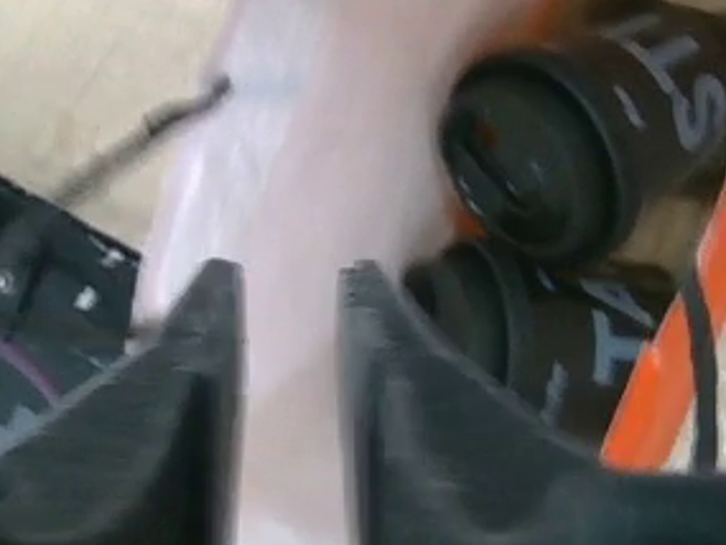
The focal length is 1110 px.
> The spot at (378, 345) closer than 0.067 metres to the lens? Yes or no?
no
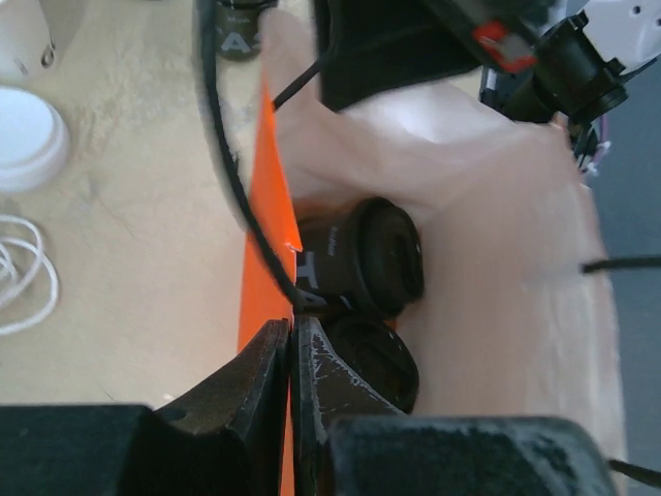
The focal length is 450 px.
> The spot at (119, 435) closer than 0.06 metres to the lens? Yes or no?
yes
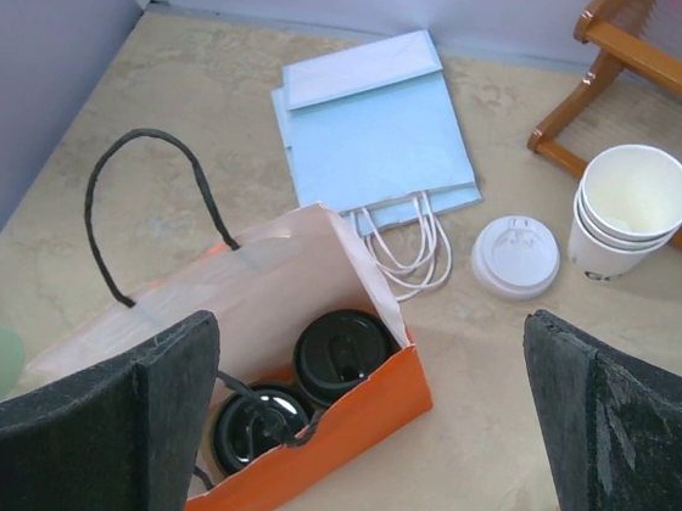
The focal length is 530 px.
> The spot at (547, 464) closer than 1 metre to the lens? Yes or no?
yes
